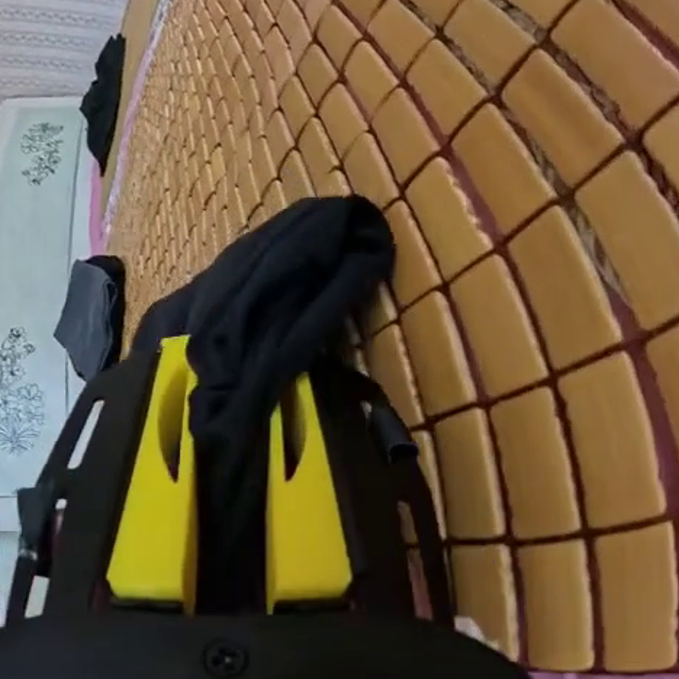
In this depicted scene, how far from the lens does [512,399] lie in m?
0.111

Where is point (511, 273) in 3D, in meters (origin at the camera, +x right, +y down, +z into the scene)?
(0.050, -0.018, 0.113)

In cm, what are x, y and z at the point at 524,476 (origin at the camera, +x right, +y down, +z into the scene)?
(5.3, 3.7, 10.6)

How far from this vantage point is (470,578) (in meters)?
0.114

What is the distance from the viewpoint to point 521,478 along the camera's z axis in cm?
10.7

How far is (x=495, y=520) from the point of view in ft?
0.365

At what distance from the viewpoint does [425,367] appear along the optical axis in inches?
5.35

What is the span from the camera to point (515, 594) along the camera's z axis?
3.99 inches

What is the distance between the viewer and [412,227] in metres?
0.141

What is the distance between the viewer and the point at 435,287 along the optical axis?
134 millimetres

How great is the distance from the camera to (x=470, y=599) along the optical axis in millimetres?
113
